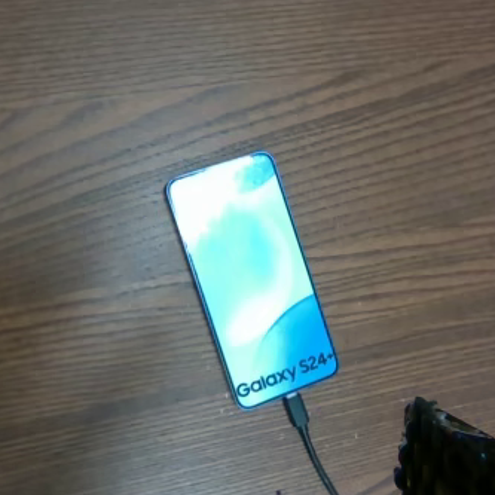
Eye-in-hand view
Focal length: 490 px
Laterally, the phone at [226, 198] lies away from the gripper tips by 3.1 centimeters right.
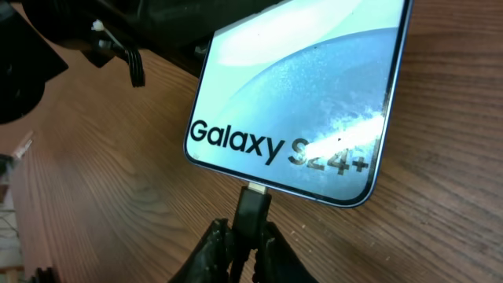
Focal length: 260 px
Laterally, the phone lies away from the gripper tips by 1.4 centimeters right.
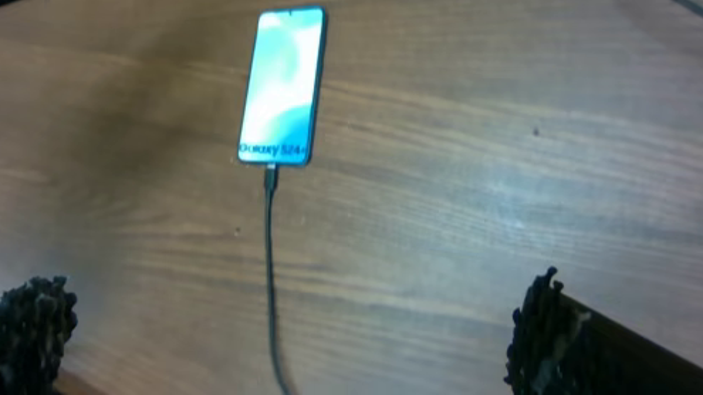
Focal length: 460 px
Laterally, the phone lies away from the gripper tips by 1.2 centimeters left.
